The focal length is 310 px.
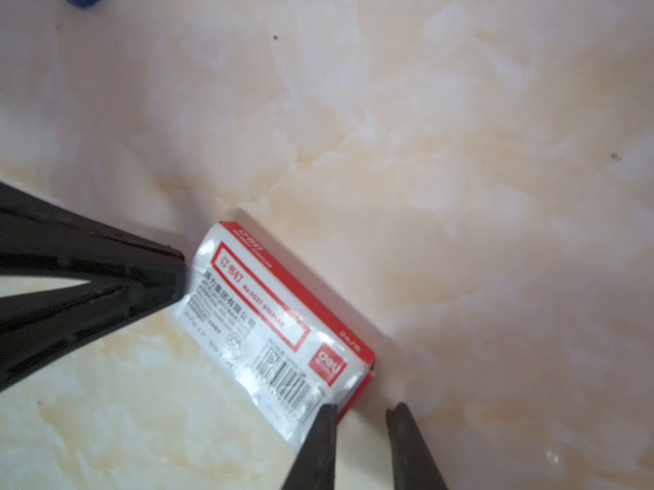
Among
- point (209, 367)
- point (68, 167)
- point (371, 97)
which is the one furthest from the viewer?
point (68, 167)

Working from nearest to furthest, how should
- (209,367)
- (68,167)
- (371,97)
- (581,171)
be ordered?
(581,171)
(371,97)
(209,367)
(68,167)

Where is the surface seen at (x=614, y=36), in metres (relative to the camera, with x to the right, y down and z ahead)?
(0.074, -0.051, 0.072)

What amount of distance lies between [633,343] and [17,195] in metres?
0.168

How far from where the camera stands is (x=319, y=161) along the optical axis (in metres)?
0.106

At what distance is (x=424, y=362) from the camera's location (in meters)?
0.096

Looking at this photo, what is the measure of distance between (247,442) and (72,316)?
0.073 metres

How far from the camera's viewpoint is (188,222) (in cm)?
13.0

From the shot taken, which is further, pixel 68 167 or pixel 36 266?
pixel 68 167

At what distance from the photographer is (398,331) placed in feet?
0.323

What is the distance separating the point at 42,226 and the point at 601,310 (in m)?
0.150

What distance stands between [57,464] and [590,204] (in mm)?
255

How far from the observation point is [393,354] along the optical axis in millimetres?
100

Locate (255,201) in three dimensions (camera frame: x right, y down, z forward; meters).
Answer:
(-0.026, -0.015, 0.117)

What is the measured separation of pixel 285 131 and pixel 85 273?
0.233ft

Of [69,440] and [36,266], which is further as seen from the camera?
[69,440]

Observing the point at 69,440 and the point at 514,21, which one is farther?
the point at 69,440

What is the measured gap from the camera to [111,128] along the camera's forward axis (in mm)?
144

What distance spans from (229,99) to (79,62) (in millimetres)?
82

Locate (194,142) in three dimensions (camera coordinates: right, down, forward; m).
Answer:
(-0.050, -0.037, 0.127)

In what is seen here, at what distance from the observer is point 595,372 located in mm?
77

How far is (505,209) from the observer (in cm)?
8.4

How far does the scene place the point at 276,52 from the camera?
0.111m
